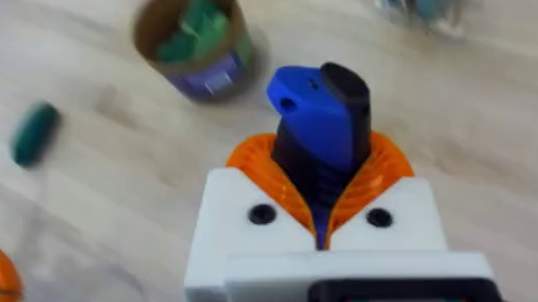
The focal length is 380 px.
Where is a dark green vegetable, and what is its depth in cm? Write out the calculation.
Location: (33, 133)
Endpoints: (18, 165), (51, 104)
Apparent size = √((51 - 18)² + (165 - 104)²) = 69 px
True size ≈ 9.1 cm
Distance from the camera = focal length · true size / apparent size = 380 · 9.1 / 69 = 50.1 cm
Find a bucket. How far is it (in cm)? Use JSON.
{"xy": [200, 38], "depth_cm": 45.2}
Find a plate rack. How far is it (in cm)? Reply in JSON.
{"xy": [451, 28], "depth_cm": 50.3}
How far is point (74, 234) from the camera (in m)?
0.462
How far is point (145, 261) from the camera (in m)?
0.436
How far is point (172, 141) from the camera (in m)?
0.501
